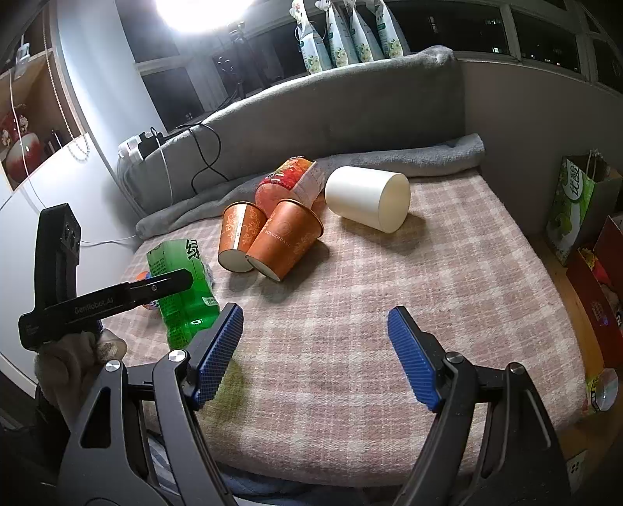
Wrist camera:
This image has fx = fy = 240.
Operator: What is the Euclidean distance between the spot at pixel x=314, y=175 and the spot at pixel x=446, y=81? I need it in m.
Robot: about 0.283 meters
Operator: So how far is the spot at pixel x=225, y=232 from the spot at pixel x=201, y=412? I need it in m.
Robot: about 0.231 meters
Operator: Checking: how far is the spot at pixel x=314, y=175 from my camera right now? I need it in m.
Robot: about 0.363 meters
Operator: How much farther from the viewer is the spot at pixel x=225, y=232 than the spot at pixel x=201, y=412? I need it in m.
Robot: about 0.131 meters
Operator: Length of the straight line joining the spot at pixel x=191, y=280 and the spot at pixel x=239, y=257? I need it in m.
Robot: about 0.118 meters
